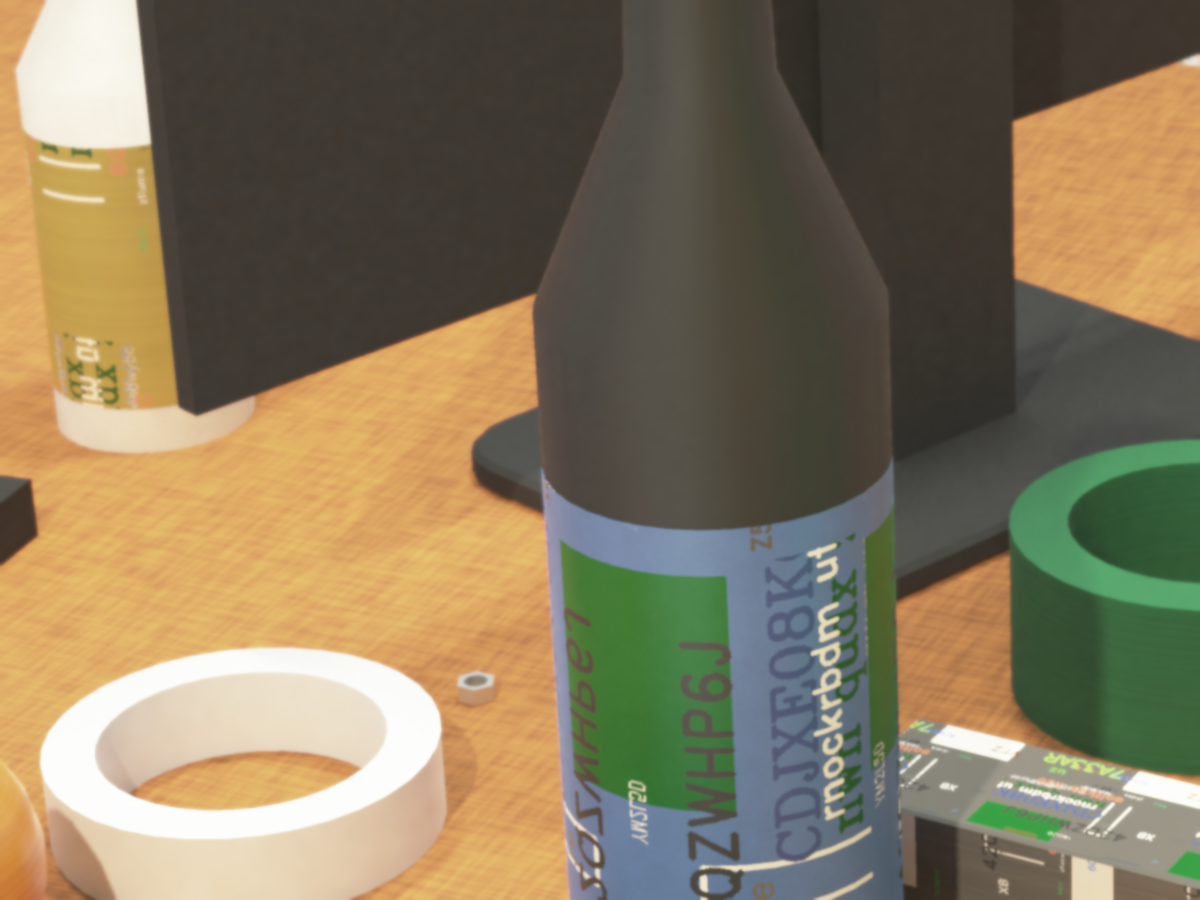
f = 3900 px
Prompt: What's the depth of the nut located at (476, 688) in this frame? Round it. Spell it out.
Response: One hundred seven centimetres

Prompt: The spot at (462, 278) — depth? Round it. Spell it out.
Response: One hundred eight centimetres

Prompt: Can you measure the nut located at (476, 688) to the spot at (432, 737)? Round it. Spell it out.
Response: Seven centimetres

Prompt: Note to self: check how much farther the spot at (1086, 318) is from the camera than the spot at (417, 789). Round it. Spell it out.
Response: Twenty-nine centimetres

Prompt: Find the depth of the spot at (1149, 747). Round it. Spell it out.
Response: One hundred one centimetres

